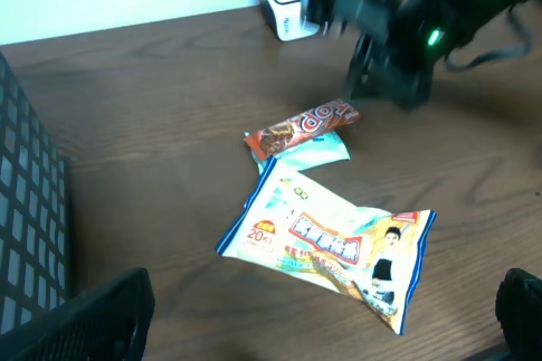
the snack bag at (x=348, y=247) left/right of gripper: right
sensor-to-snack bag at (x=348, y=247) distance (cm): 39.7
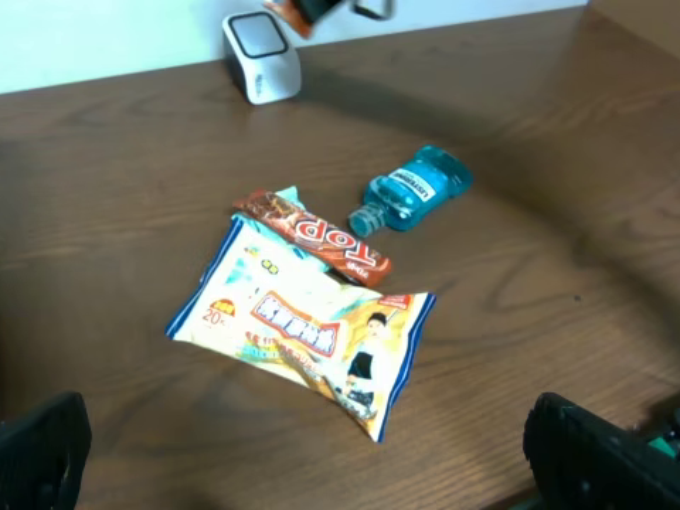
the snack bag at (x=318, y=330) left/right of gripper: right
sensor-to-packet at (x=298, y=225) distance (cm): 48.6
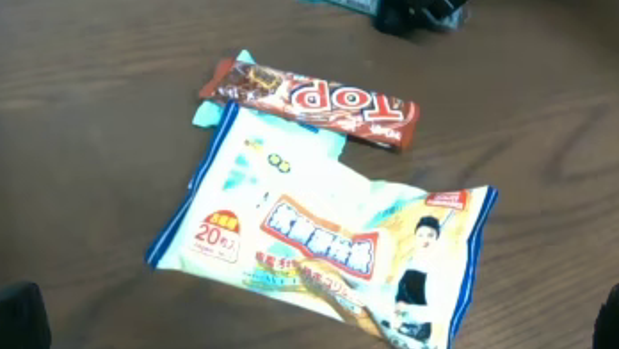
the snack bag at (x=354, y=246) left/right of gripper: right
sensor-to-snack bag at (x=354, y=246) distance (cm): 39.9
